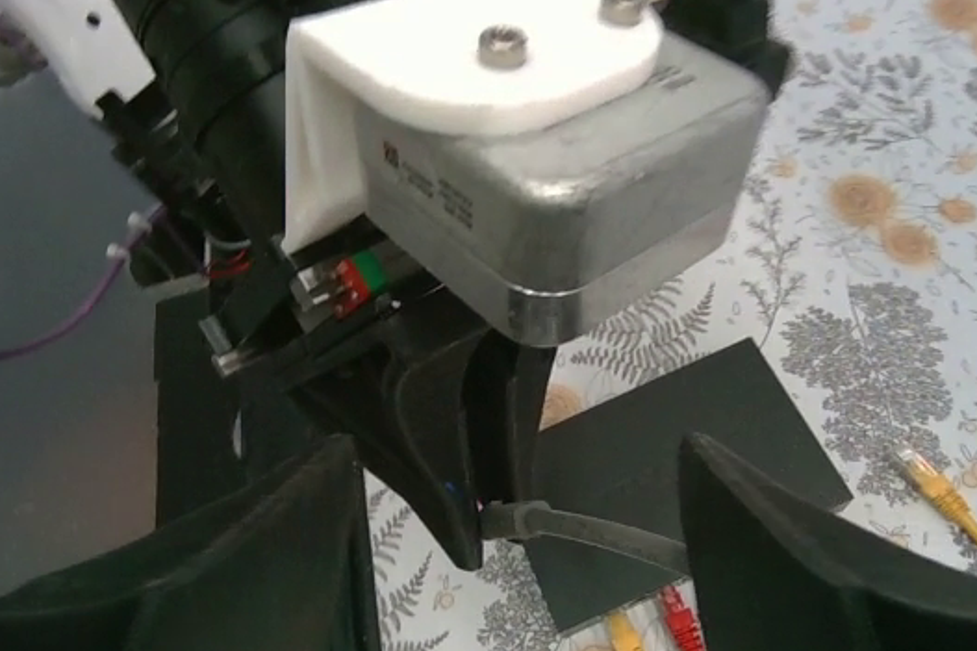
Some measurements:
From fingertips to the red plug at (677,616), what's the distance, in millimetres? Tell me briefly. 241 millimeters away.
how far is the yellow plug at (924,477) away from the gripper tips
[millimetres] Answer in a sentence. I'd put it at 300 millimeters.
